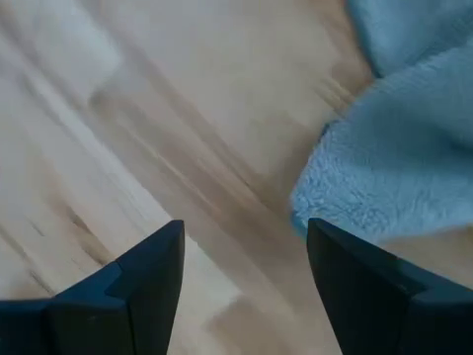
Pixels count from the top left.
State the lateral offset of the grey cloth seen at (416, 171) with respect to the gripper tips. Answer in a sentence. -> To line the gripper up with the grey cloth, it needs to move 8.5 cm right.
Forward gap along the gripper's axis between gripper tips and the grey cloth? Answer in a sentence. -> Depth-wise, along the approach, the grey cloth lies in front of the fingers by 5.0 cm.
